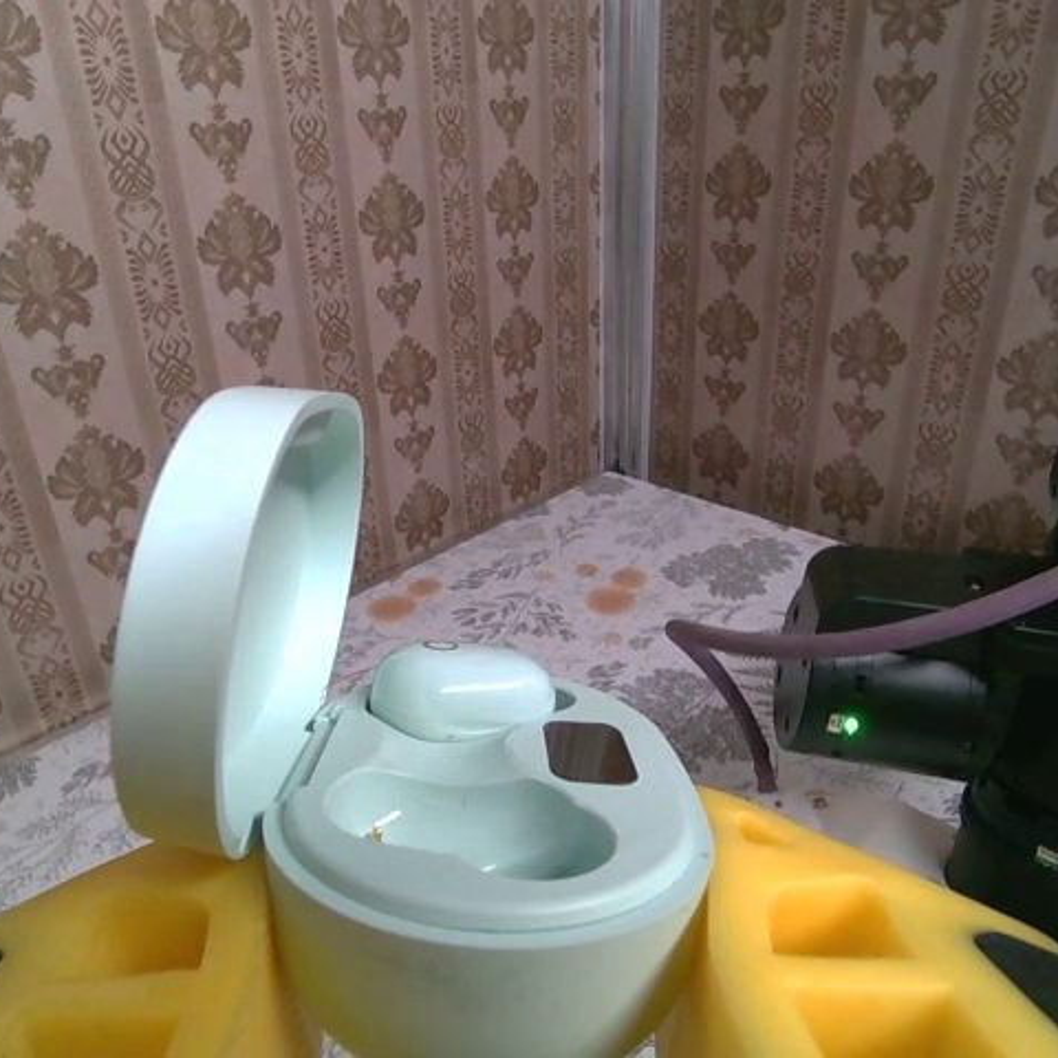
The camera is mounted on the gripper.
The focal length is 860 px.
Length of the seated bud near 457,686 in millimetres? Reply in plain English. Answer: Approximately 20 mm.
